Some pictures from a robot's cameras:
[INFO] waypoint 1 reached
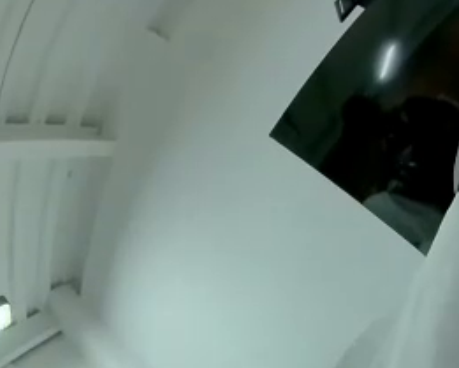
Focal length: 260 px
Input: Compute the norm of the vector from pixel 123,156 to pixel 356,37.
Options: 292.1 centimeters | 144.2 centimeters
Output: 144.2 centimeters
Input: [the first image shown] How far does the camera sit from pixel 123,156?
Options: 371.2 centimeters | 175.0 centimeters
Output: 175.0 centimeters
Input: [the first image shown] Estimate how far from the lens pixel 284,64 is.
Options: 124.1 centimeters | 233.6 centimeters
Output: 124.1 centimeters
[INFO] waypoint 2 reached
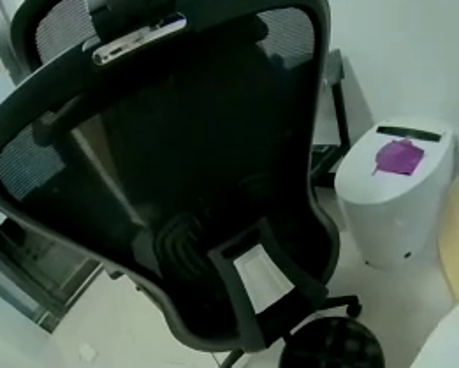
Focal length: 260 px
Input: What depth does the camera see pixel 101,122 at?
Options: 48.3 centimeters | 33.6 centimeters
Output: 33.6 centimeters
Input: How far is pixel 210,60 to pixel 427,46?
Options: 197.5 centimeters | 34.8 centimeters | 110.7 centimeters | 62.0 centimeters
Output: 110.7 centimeters
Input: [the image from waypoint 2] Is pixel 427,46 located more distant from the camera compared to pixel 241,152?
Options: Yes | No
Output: Yes
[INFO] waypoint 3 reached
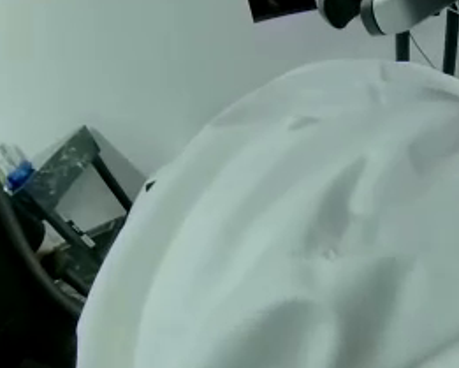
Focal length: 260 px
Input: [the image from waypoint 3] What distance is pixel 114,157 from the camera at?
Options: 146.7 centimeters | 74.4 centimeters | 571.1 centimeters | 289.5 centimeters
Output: 146.7 centimeters
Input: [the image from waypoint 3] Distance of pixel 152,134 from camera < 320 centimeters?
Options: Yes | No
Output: Yes
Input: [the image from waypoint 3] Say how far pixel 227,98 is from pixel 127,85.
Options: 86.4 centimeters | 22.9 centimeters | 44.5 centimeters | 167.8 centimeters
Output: 44.5 centimeters
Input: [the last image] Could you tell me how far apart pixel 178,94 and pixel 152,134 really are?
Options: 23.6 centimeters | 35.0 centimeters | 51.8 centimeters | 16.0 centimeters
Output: 23.6 centimeters
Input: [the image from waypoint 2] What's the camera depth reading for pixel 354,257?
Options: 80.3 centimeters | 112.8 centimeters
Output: 112.8 centimeters
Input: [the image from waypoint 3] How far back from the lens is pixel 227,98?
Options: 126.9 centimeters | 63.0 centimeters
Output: 126.9 centimeters
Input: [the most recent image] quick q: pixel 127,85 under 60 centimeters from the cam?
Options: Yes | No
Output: No
